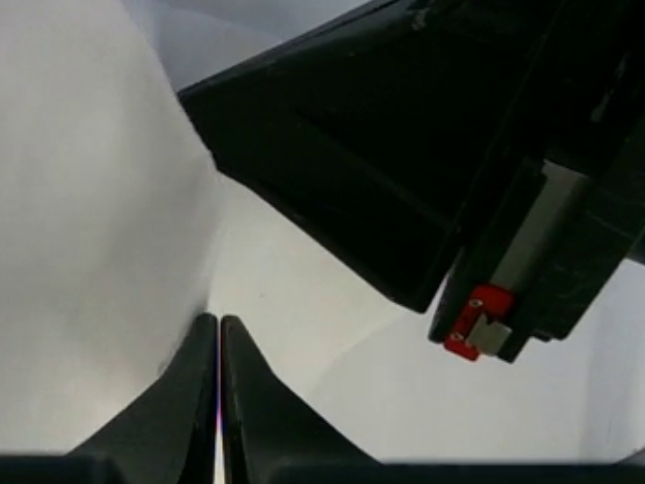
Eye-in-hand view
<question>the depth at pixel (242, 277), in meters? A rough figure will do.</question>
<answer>0.24 m.</answer>
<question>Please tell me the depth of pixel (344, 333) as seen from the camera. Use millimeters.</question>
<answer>279 mm.</answer>
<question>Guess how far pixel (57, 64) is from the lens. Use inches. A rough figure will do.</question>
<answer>7 in.</answer>
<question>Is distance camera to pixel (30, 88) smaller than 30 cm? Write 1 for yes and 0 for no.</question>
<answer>1</answer>
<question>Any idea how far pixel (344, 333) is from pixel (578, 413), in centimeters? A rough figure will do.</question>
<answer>22 cm.</answer>
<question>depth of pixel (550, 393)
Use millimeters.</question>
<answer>408 mm.</answer>
